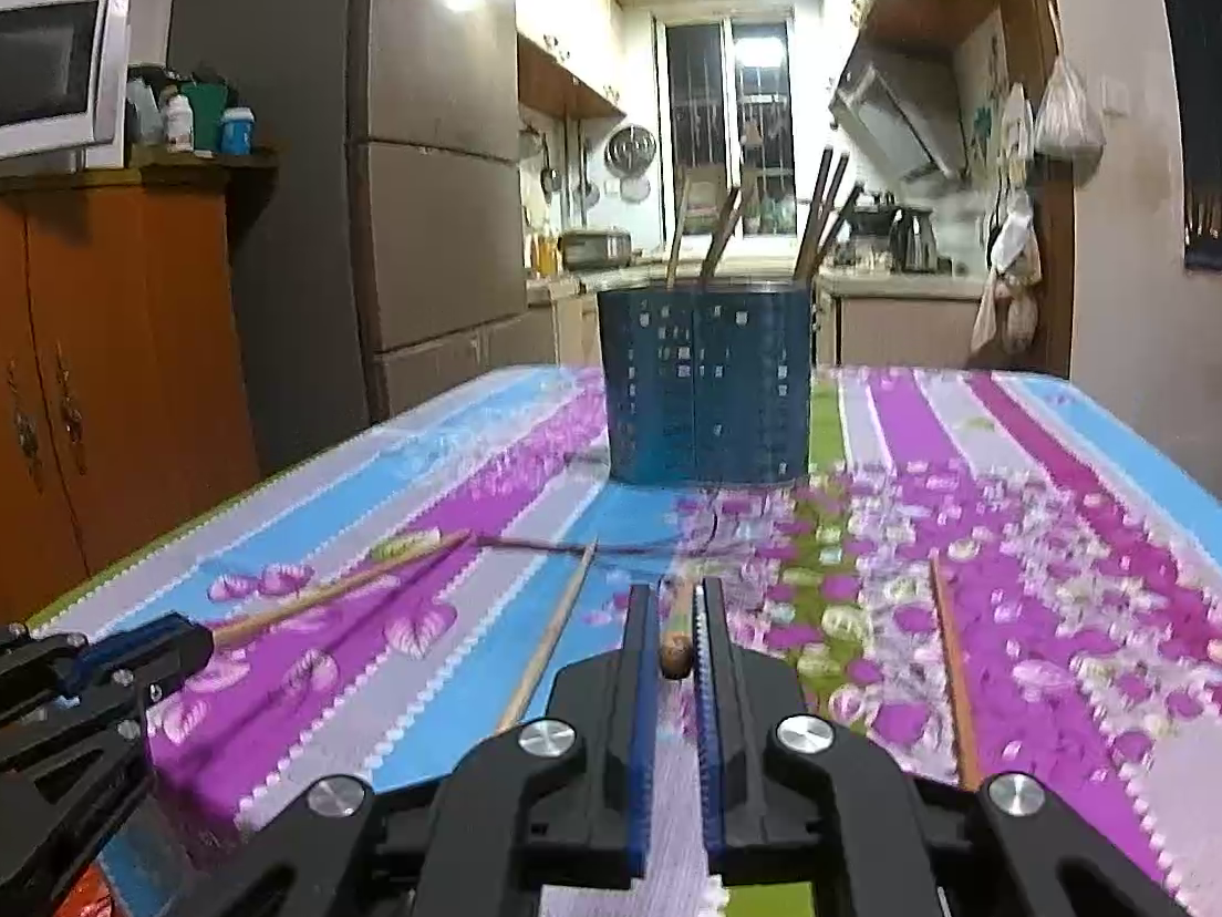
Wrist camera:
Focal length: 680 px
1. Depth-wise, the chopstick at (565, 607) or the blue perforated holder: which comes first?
the chopstick
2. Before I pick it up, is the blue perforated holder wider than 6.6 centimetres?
yes
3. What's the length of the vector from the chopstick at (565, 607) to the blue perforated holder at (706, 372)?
The distance is about 19.7 centimetres.
